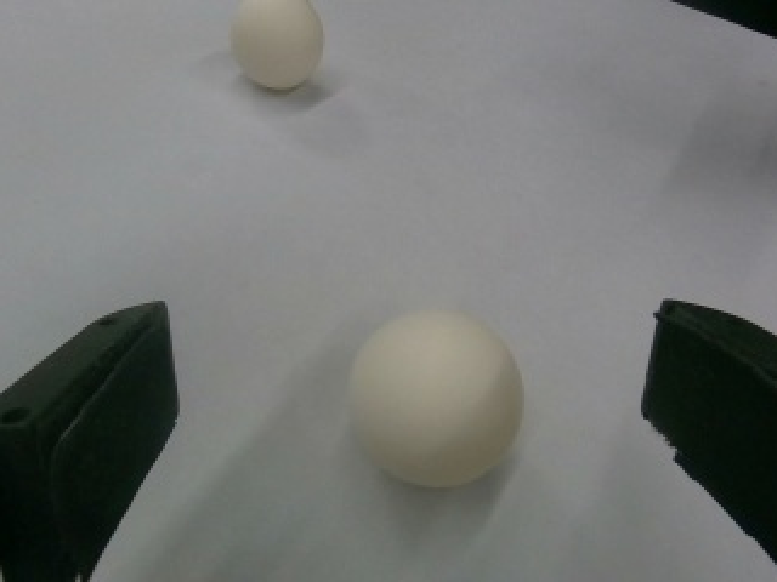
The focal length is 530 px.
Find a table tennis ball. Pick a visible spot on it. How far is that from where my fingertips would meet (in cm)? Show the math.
Where the fingertips would meet: pixel (402, 321), depth ≈ 11.2 cm
Table tennis ball: pixel (435, 394), depth ≈ 10.7 cm
Forward = object depth − fingertip depth = 10.7 − 11.2 = -0.5 cm
Right of the fingertips ≈ 0.6 cm
Down from the fingertips ≈ 1.5 cm
Total distance = √(forward² + right² + down²) = √((-0.5)² + 0.6² + 1.5²) = 1.7 cm
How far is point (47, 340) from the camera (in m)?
0.14
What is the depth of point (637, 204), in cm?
21.6
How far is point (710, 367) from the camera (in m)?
0.07
